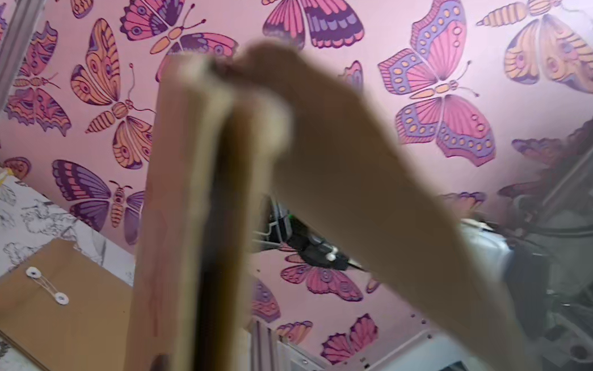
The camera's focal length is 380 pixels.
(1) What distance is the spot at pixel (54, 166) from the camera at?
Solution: 0.751 metres.
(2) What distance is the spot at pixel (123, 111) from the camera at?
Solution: 0.736 metres.
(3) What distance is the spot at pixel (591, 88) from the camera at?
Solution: 0.828 metres.
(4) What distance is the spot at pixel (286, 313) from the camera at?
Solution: 0.915 metres.
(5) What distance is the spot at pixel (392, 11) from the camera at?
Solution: 0.753 metres.
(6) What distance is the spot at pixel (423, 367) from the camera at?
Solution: 0.564 metres.
